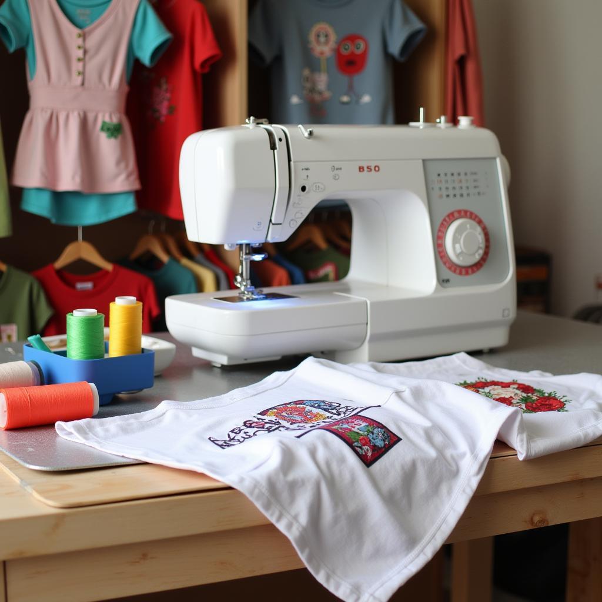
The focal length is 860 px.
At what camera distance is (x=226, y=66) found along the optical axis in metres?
2.62

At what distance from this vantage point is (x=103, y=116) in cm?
249

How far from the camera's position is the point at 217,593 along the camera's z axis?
1.92 m

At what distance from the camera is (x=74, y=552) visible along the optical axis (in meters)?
0.90

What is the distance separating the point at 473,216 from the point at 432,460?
0.78 m

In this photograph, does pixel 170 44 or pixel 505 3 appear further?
pixel 505 3

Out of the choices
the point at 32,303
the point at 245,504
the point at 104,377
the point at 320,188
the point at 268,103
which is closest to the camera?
the point at 245,504

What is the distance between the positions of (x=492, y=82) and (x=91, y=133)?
1.71 metres

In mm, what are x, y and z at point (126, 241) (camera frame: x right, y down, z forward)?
(-590, -202, 2922)

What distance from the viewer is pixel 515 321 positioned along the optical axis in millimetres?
2088

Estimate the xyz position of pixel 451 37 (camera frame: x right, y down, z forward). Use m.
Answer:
(0.51, -0.89, 2.90)

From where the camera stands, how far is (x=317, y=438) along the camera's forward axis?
1019mm

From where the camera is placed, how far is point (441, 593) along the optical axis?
2389 millimetres

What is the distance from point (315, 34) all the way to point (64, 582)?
2233 mm

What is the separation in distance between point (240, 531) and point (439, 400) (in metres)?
0.37

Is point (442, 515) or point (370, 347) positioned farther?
point (370, 347)

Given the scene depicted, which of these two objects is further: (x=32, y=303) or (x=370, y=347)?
(x=32, y=303)

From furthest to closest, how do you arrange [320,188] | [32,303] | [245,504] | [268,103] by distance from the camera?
[268,103] → [32,303] → [320,188] → [245,504]

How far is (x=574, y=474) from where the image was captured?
1149 mm

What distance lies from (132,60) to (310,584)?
1.57m

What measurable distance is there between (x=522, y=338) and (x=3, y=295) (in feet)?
4.65

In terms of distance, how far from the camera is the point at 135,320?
1314 mm

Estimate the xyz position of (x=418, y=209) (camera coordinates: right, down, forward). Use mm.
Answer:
(226, -176, 1662)
